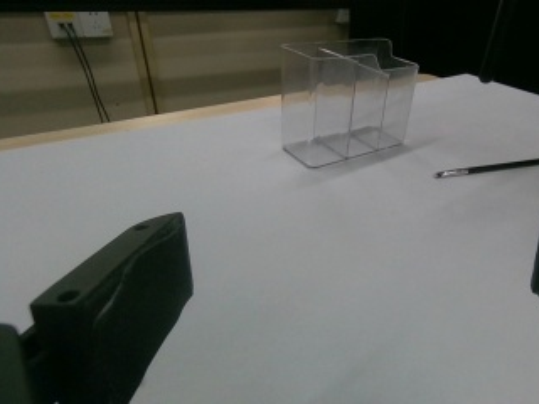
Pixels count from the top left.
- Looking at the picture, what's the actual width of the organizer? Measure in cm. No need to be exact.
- 13 cm.
